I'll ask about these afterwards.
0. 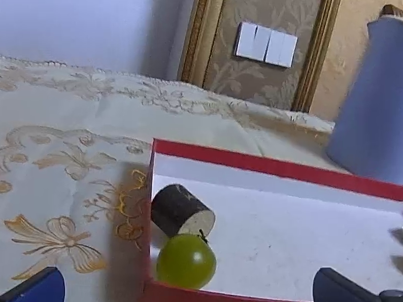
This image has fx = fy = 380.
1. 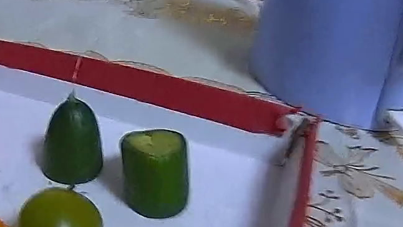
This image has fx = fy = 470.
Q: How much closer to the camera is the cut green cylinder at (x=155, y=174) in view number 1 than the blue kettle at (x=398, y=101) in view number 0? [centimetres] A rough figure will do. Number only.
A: 23
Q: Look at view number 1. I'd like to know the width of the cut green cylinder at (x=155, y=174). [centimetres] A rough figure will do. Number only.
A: 3
